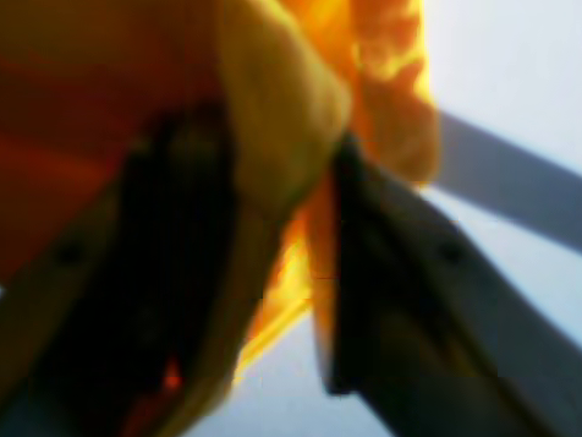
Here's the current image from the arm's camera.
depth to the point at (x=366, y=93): 16.4 cm.
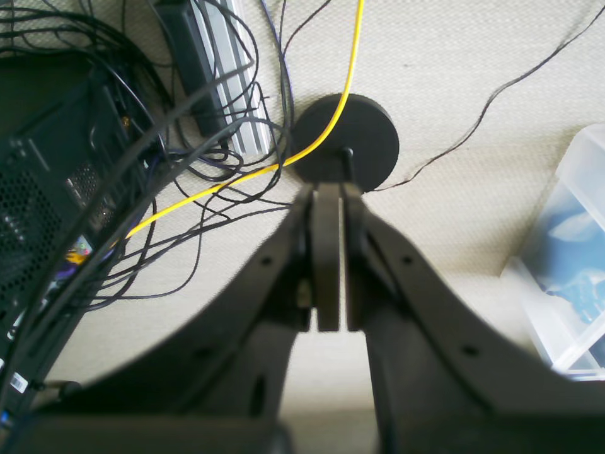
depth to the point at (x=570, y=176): 61.5 cm.
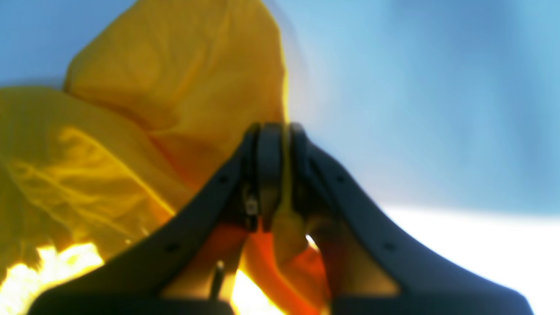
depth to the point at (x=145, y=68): 14.2 cm.
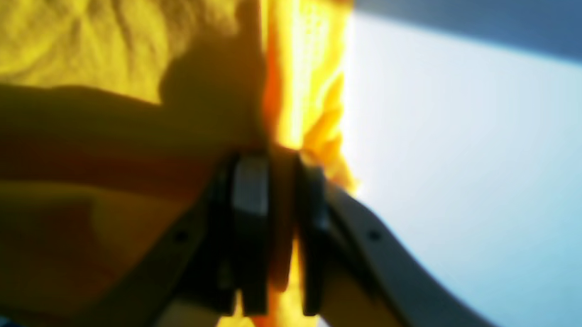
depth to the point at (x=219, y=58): 13.1 cm.
